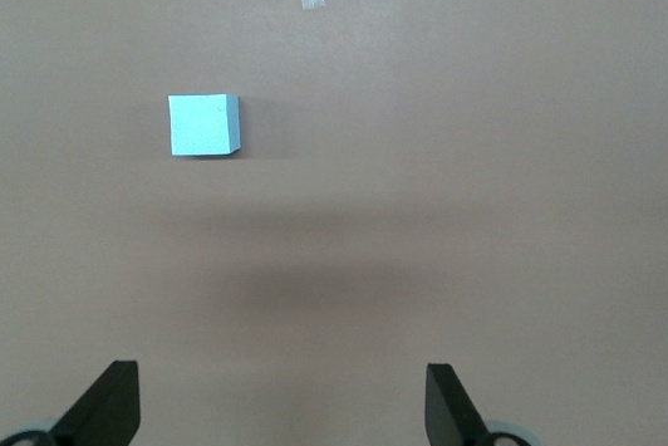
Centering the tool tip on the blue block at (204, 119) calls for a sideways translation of 102 mm left.
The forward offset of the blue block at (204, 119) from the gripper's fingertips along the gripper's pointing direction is 335 mm.
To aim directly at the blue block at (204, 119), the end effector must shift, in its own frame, up.
